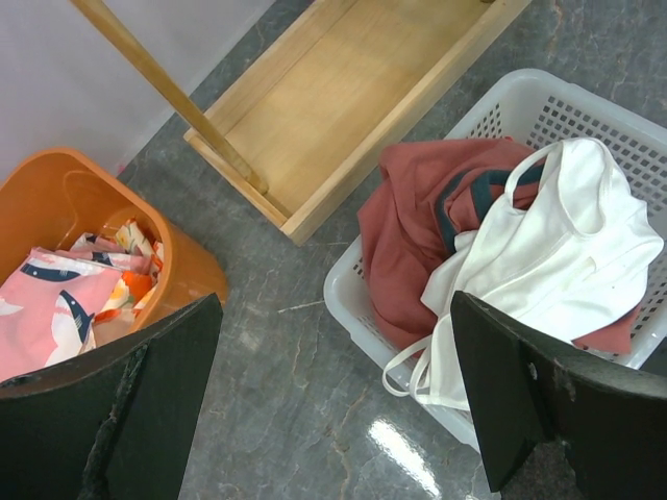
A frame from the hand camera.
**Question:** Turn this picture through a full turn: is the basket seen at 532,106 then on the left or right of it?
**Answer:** right

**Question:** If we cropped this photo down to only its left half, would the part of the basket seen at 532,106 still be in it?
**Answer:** no

